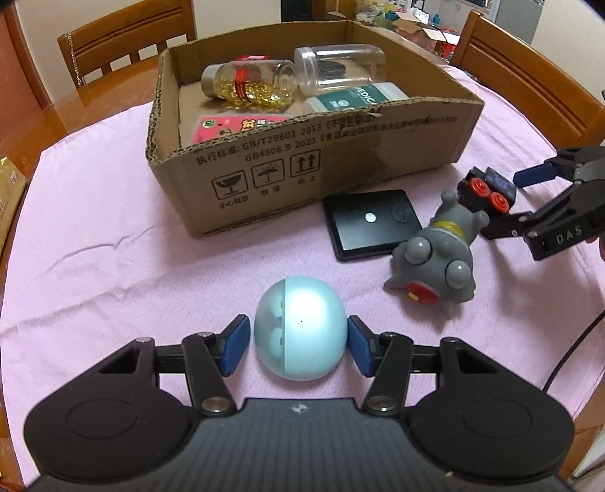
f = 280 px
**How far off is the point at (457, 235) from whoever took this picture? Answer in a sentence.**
The camera is separated from the point at (457, 235) by 151 millimeters.

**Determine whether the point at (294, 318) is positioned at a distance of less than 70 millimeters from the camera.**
No

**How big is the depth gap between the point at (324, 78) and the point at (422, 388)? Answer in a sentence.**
From the viewpoint, the point at (324, 78) is farther than the point at (422, 388) by approximately 97 millimeters.

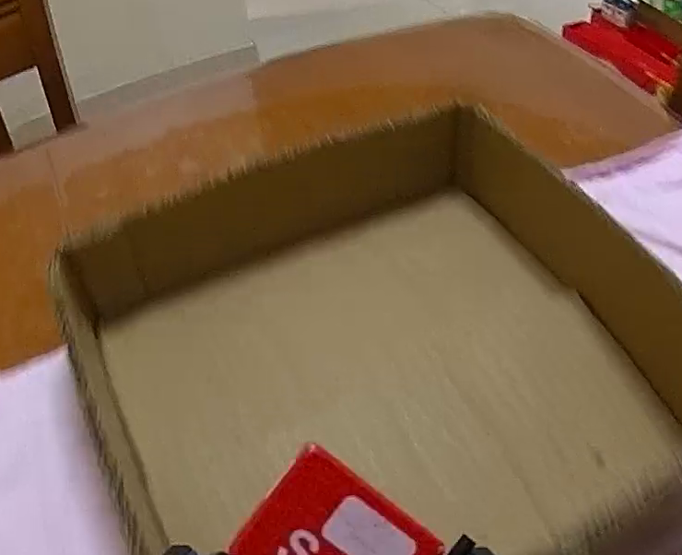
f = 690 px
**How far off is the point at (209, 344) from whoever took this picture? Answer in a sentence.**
The camera is separated from the point at (209, 344) by 348 millimeters.

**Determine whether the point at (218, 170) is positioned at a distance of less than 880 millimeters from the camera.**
Yes

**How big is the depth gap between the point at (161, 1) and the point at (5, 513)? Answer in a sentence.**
From the viewpoint, the point at (161, 1) is farther than the point at (5, 513) by approximately 1640 millimeters.

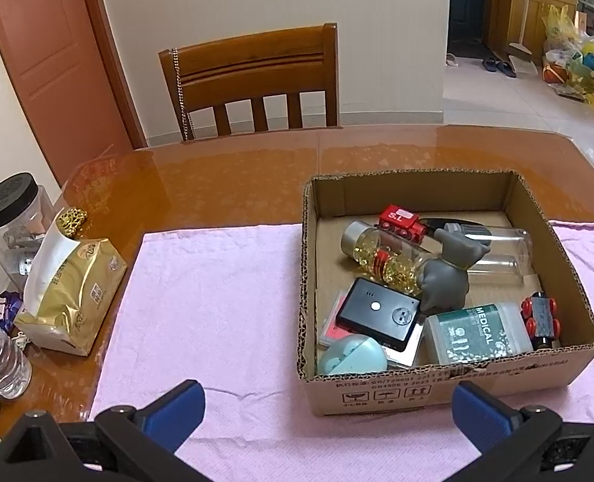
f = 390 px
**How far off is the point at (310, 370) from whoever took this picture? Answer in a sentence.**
The camera is separated from the point at (310, 370) by 281 millimeters.

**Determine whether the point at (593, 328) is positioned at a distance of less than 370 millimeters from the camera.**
Yes

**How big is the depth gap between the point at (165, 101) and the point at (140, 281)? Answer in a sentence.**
From the viewpoint, the point at (165, 101) is farther than the point at (140, 281) by approximately 1689 millimeters.

